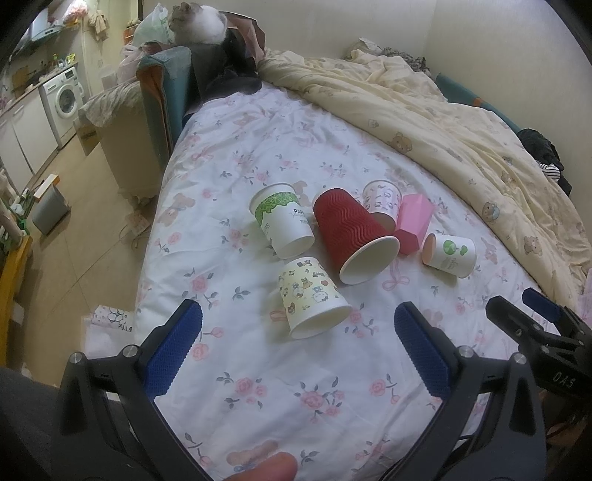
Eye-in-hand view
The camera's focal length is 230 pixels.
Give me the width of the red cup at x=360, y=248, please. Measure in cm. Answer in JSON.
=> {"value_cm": 7}
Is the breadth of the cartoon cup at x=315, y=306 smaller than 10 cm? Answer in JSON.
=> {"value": true}
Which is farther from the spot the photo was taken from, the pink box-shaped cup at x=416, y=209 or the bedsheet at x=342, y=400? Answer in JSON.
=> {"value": "pink box-shaped cup"}
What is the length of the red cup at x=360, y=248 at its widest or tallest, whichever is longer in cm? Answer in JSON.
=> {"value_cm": 13}
